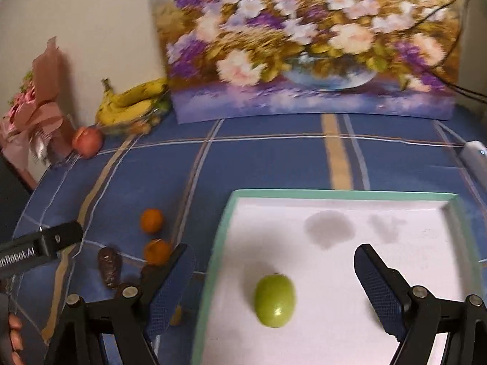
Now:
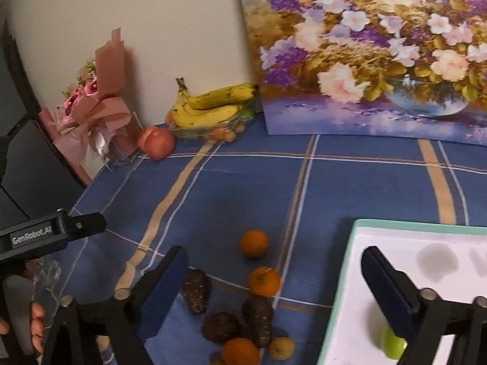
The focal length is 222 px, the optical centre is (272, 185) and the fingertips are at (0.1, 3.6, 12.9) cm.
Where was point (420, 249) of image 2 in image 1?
[308, 217]
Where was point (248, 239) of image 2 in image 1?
[146, 216]
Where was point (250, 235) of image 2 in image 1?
[148, 213]
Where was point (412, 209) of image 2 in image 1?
[304, 179]
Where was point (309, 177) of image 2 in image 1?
[205, 158]
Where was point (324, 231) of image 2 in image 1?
[213, 205]
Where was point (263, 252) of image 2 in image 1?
[158, 227]
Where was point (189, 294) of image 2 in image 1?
[103, 270]
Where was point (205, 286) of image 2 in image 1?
[115, 262]
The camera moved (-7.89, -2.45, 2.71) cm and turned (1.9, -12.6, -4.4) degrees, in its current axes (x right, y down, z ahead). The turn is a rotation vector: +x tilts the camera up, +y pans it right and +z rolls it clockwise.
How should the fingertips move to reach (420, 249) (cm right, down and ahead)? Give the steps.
Same point in image 1: (308, 217)
Lens distortion: too large to triangulate
Depth by eye ≈ 20.6 cm
Right of the camera ≈ 17.0 cm
Down from the camera ≈ 7.4 cm
From the fingertips = (right, down, depth) − fingertips = (17.0, 7.4, 20.6) − (0.1, 3.6, 12.9) = (16.9, 3.8, 7.7) cm
Would closing now pinch that exact spot? no
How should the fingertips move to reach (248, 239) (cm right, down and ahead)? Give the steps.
Same point in image 1: (146, 216)
Lens distortion: too large to triangulate
Depth by eye ≈ 24.9 cm
Right of the camera = (x − centre x) × depth / focal length = (248 − 272) × 24.9 / 222 = -2.7 cm
Down from the camera = (y − centre y) × depth / focal length = (239 − 185) × 24.9 / 222 = 6.1 cm
From the fingertips = (right, down, depth) − fingertips = (-2.7, 6.1, 24.9) − (0.1, 3.6, 12.9) = (-2.8, 2.5, 12.0) cm
Would closing now pinch that exact spot? no
